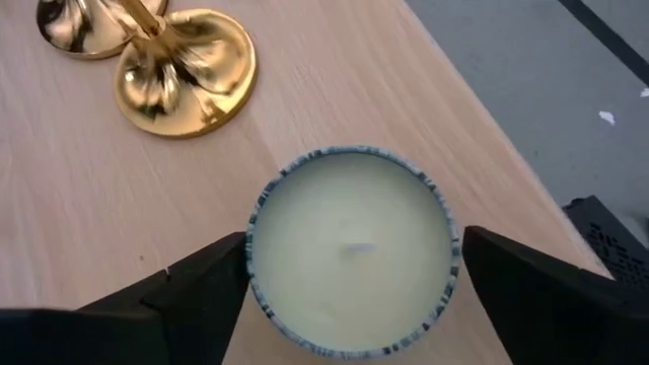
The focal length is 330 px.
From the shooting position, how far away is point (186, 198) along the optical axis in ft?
0.445

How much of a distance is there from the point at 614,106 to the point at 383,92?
1.424m

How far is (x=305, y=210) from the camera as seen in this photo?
9.6 cm

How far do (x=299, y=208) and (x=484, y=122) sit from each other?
0.086 m

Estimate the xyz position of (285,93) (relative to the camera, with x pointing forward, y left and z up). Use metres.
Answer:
(0.145, 0.018, 0.040)

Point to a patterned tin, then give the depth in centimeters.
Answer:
(349,248), 9.3 centimeters

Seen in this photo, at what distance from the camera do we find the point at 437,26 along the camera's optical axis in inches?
51.37

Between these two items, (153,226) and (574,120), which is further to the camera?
(574,120)

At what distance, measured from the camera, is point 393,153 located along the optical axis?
0.428 ft

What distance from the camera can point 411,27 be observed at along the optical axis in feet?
0.485

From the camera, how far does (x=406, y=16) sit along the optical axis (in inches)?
5.91

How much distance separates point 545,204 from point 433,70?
69mm

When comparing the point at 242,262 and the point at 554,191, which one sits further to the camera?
the point at 554,191

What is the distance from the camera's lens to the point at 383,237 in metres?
0.093

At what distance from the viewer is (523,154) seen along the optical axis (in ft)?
3.664

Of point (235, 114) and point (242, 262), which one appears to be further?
point (235, 114)

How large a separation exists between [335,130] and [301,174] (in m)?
0.046

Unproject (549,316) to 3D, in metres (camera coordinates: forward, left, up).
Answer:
(0.070, -0.048, -0.028)
